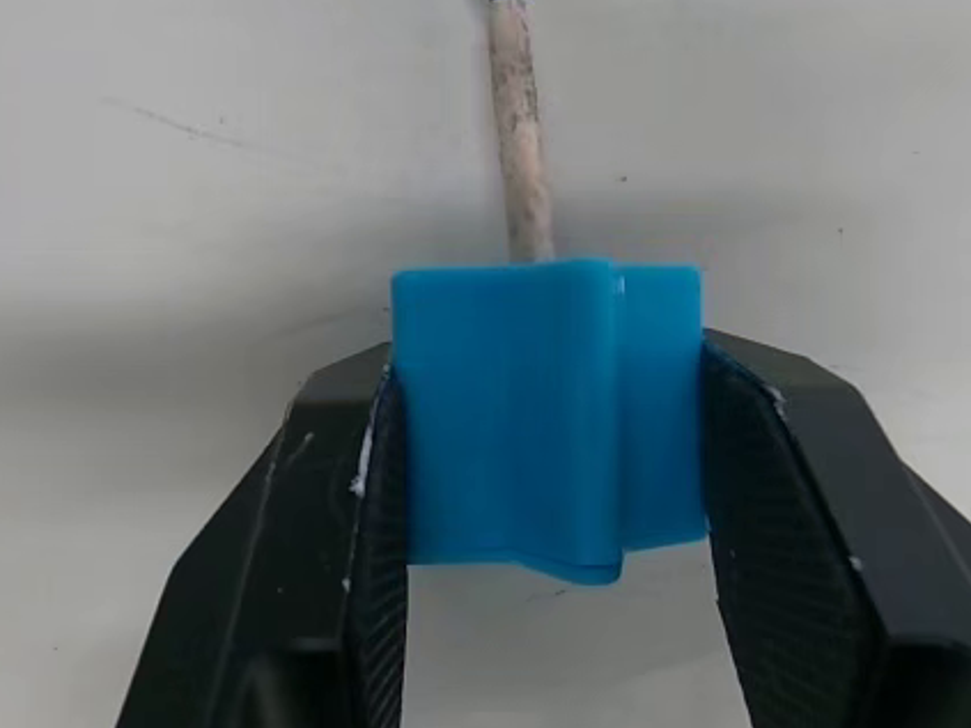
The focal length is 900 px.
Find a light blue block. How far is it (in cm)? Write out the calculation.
Pixel: (542, 414)
Opposite edges: (545, 263), (551, 575)
Size in the image = sqrt((551 - 545)^2 + (575 - 263)^2) = 312 px
Real size: about 3.0 cm
Depth = focal length * real size / size in the image = 900 * 3.0 / 312 = 8.7 cm
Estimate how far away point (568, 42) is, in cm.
11.2
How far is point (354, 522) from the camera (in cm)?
6.6
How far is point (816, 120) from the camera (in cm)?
11.5
